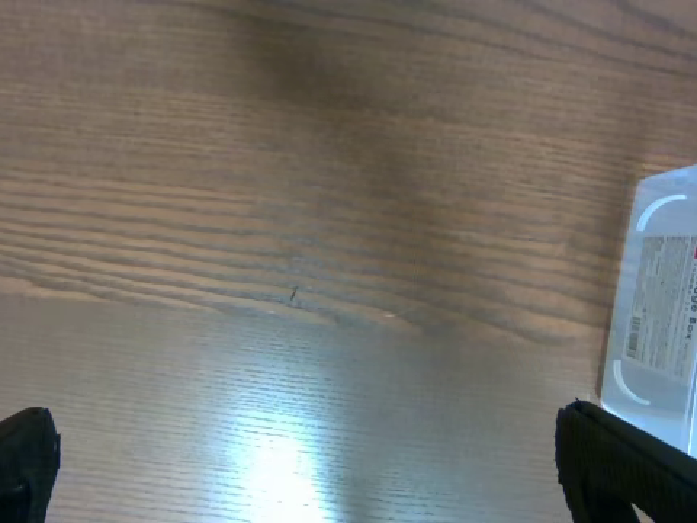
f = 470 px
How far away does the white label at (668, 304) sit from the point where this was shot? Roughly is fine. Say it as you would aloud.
twenty-eight centimetres
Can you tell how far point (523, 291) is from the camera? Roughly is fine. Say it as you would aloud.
thirty-three centimetres
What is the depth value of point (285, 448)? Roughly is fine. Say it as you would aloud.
thirty-two centimetres
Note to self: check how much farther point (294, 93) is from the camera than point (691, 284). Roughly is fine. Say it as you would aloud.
five centimetres
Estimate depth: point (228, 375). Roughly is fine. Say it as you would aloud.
thirty-one centimetres
